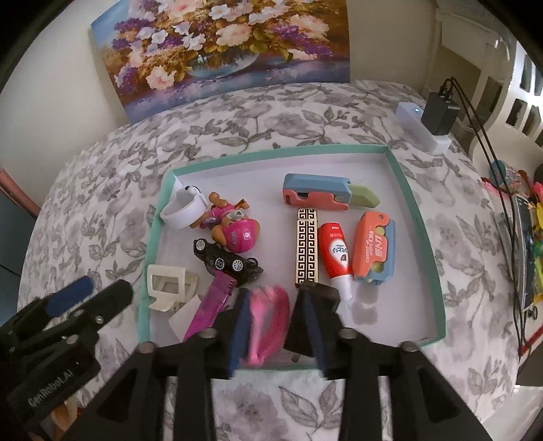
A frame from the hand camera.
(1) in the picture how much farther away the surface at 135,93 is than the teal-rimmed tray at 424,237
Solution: 18.2 cm
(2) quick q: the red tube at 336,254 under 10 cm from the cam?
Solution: no
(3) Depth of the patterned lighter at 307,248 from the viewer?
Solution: 19.3 cm
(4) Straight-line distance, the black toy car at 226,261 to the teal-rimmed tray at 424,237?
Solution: 19.8 cm
